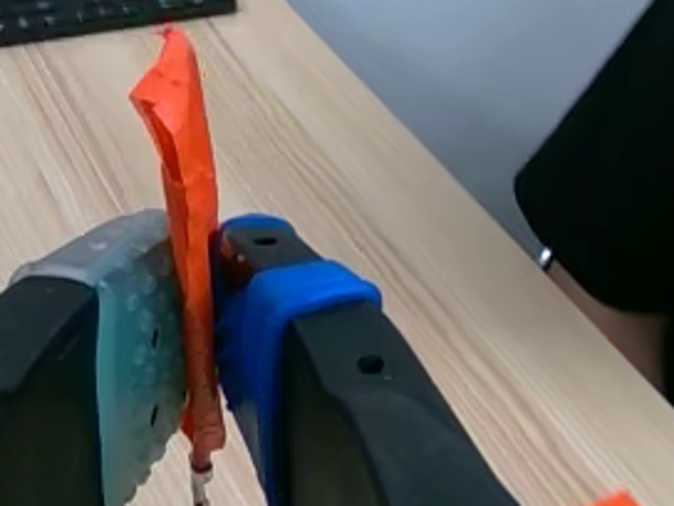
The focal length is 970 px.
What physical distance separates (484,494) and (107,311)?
4.7cm

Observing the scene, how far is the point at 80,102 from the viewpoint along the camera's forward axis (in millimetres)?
680

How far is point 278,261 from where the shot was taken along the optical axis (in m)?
0.11

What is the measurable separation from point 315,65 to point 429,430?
689 mm

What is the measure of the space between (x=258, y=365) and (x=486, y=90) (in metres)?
0.88

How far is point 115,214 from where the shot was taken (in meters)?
0.60

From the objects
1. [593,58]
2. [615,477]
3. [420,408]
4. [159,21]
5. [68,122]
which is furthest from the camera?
[593,58]

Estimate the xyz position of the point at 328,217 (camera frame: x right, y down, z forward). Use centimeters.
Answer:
(-0.6, -2.3, 62.9)

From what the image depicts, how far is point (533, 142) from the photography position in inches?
38.81

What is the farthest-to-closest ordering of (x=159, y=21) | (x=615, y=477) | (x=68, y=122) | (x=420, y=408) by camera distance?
(x=159, y=21) > (x=68, y=122) > (x=615, y=477) > (x=420, y=408)

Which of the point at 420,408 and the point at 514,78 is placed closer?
the point at 420,408

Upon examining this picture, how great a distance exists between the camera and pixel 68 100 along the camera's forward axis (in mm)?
680

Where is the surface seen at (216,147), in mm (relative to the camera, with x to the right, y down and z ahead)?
(-83, -72, 663)

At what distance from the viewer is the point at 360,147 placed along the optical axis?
2.245ft

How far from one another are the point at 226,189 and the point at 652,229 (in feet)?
0.88

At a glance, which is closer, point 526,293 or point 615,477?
point 615,477

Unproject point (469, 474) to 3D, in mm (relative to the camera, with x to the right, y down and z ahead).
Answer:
(10, 17, 76)

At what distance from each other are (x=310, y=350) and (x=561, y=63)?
87.7cm

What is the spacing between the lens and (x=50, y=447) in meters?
0.09

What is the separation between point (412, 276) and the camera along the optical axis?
1.972 ft

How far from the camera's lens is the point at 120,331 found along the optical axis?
0.11m

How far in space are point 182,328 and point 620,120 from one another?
51.1 cm

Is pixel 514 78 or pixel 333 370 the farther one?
pixel 514 78
